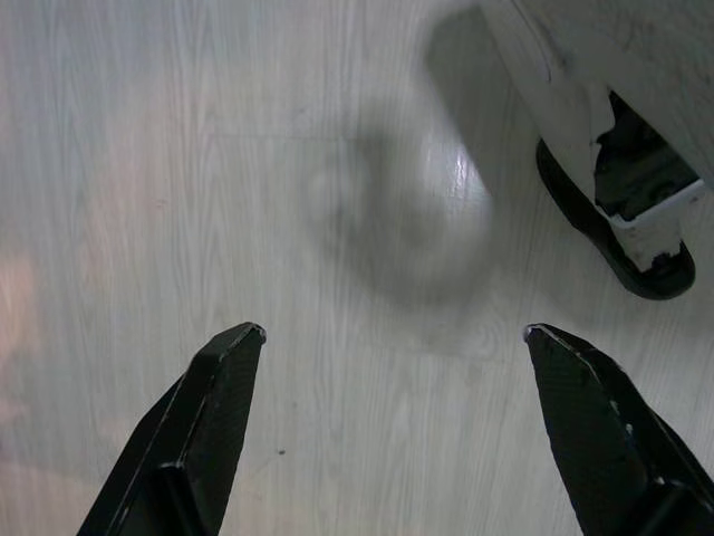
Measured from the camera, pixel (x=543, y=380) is 4.2 in away.
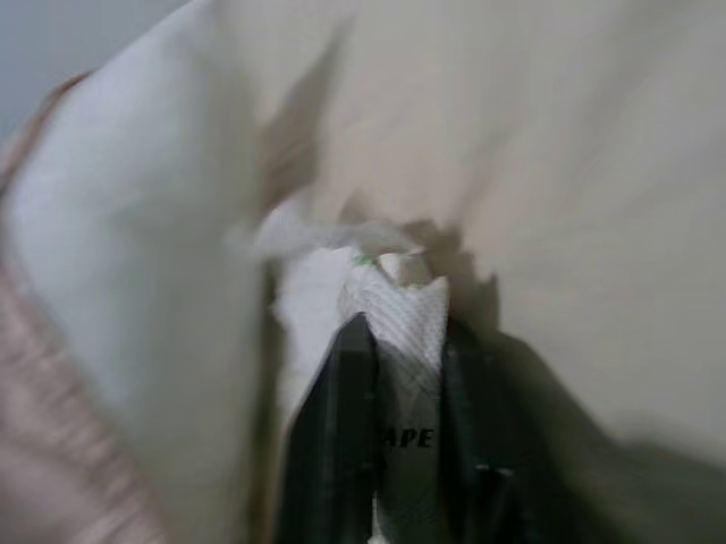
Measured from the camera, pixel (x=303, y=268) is 5.6 in away.
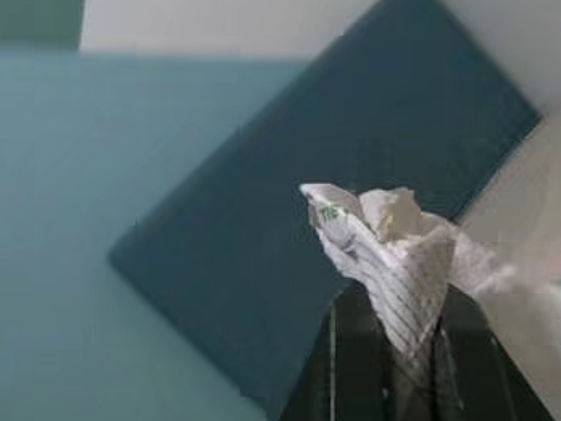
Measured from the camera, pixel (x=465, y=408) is 2.9 in away.
